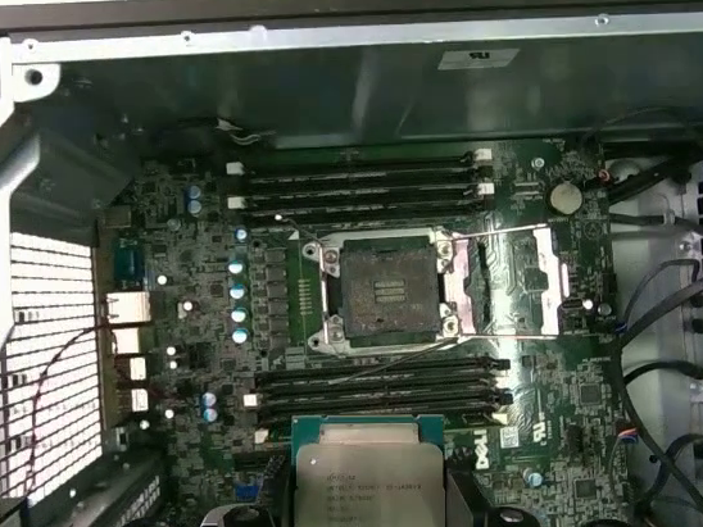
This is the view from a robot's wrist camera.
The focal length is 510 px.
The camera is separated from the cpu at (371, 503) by 0.144m.
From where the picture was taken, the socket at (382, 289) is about 0.312m away.
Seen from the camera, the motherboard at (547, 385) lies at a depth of 0.317m.
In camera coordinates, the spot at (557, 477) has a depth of 0.314m.
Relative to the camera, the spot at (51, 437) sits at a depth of 0.210m.
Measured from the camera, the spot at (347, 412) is 0.304m away.
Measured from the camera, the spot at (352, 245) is 0.314m away.
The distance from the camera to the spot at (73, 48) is 0.162m.
